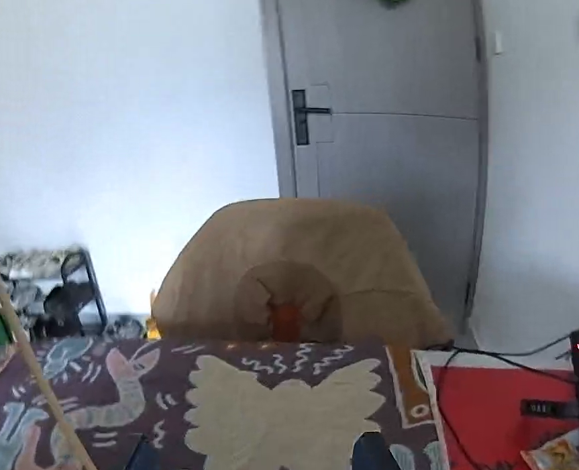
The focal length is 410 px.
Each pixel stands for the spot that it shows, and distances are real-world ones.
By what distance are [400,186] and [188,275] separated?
3.815 feet

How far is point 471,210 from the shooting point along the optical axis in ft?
5.536

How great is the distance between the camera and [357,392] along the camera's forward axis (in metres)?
0.484

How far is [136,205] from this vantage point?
185.3cm

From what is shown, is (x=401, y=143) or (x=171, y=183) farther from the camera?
(x=171, y=183)

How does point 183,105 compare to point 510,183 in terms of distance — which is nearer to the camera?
point 510,183

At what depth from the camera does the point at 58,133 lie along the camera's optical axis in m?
1.755

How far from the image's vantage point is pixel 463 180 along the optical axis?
5.416ft

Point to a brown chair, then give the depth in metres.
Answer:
[299,276], 0.752 metres

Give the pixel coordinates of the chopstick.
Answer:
(41, 383)

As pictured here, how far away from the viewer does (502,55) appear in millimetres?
1290

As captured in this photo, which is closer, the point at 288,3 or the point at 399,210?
the point at 288,3

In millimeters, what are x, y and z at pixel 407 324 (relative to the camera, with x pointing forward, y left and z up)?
(624, -188, -134)

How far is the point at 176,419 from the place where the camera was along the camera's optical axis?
1.489ft

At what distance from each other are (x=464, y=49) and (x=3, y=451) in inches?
72.91

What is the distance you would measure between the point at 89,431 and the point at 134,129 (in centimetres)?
154.9

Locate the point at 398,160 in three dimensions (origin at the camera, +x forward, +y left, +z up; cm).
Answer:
(166.0, -44.8, 32.1)

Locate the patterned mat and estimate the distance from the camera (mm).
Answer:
(286, 403), 472 mm

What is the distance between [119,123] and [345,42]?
1022 mm

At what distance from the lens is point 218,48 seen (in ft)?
5.187
